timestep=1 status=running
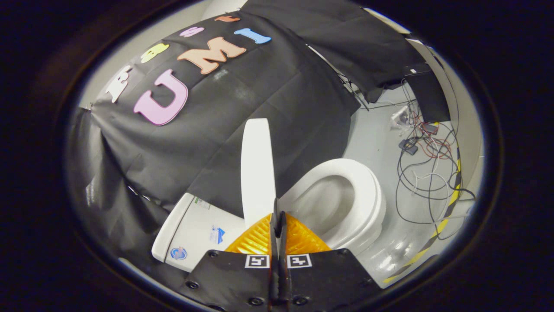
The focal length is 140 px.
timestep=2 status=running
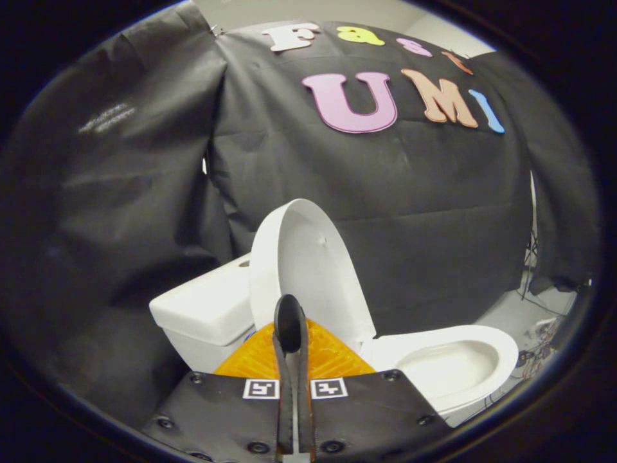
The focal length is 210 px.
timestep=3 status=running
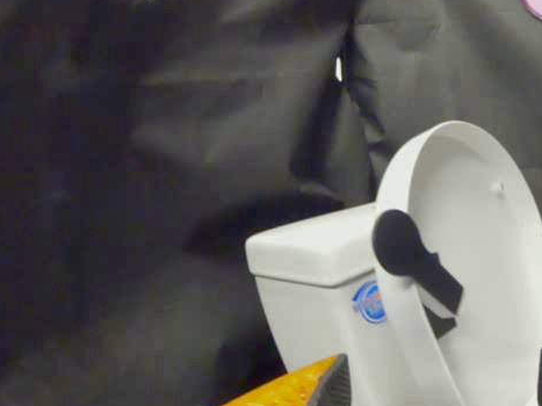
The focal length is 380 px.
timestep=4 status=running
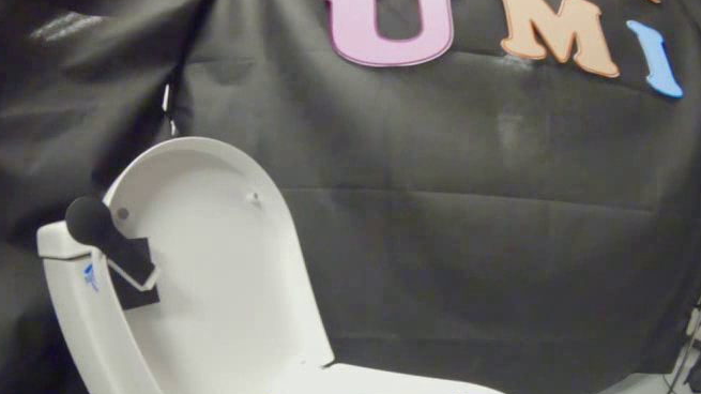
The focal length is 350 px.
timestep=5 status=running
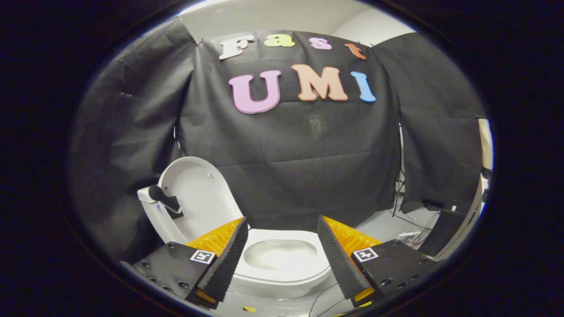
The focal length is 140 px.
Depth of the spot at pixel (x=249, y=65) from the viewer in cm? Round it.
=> approximately 70 centimeters
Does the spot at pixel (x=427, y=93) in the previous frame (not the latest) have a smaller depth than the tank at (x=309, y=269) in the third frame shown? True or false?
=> false
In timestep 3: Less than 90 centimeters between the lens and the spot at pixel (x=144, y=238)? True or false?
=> true
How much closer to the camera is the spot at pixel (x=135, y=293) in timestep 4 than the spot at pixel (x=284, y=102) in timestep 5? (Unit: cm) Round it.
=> 45 centimeters
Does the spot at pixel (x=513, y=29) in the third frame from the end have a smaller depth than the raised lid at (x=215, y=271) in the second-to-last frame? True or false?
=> false
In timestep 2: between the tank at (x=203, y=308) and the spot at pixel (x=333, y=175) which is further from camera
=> the spot at pixel (x=333, y=175)
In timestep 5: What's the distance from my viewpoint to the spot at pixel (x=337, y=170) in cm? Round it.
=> approximately 84 centimeters
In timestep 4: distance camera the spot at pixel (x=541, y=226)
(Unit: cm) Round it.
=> approximately 70 centimeters
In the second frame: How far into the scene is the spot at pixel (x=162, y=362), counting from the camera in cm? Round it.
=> approximately 21 centimeters
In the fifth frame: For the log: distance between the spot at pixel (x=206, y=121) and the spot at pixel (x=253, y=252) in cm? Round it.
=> approximately 81 centimeters
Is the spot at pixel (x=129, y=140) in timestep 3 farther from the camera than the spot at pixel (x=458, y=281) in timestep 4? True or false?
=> false
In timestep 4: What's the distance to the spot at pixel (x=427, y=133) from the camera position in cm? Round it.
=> approximately 73 centimeters
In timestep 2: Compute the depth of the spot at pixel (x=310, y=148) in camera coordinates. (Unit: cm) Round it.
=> approximately 62 centimeters
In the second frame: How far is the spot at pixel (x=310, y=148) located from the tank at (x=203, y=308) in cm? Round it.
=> approximately 60 centimeters
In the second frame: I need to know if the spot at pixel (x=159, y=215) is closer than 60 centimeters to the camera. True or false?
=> true
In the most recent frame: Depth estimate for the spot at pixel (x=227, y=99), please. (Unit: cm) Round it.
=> approximately 73 centimeters
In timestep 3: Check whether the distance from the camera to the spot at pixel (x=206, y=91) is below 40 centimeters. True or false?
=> false
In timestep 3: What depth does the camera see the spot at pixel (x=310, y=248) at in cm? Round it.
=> approximately 29 centimeters
